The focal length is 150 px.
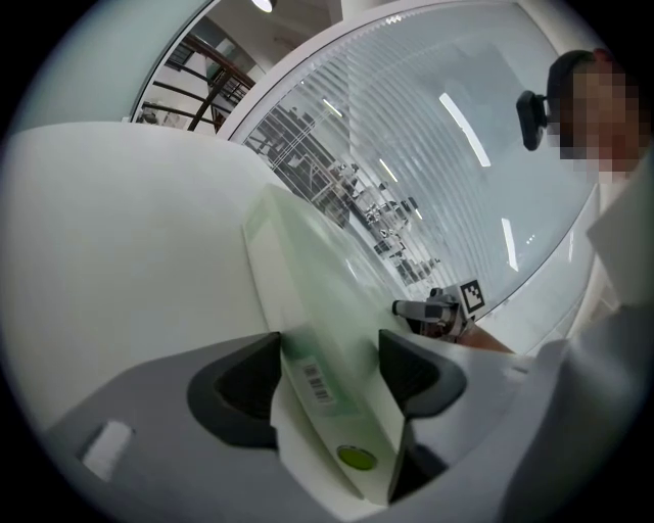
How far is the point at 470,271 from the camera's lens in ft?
1.360

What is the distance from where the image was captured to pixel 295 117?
1.018ft

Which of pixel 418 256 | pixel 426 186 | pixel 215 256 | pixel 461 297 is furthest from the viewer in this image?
pixel 418 256

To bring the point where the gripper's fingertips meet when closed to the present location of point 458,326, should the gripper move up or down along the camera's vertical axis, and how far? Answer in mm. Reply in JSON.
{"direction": "down", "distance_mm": 59}

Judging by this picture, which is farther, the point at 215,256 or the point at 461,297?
the point at 461,297

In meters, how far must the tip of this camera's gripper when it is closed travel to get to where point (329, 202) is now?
0.358

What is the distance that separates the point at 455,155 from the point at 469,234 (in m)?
0.234

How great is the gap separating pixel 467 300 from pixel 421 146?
0.371 metres

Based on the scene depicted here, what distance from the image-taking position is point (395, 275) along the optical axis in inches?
18.26

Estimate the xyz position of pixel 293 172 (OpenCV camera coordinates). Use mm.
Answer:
(-91, -237, 376)

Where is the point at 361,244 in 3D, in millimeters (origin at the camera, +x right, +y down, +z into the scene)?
(97, -45, 435)

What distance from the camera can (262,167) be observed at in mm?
317

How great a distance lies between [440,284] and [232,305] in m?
0.580

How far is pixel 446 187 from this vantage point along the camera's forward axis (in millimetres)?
333

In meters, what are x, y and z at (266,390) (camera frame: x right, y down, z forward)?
(-0.030, 0.063, 0.058)

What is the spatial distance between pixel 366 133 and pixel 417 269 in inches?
16.25

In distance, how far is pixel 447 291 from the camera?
0.250m

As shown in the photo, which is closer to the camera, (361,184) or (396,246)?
(361,184)

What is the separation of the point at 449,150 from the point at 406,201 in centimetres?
18.9

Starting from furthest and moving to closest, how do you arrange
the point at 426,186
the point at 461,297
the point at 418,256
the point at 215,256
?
1. the point at 418,256
2. the point at 426,186
3. the point at 461,297
4. the point at 215,256

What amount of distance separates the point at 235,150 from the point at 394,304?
40.8 centimetres

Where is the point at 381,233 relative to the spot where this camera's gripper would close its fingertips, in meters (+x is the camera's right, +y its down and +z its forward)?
(0.144, -0.129, 0.307)

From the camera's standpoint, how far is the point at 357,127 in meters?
0.308

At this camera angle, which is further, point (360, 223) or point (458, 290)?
point (360, 223)

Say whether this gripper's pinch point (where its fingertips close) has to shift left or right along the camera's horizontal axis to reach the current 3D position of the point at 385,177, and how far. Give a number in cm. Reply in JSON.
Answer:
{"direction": "right", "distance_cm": 14.1}

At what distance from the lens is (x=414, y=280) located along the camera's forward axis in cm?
46.2

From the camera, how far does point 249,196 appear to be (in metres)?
0.194
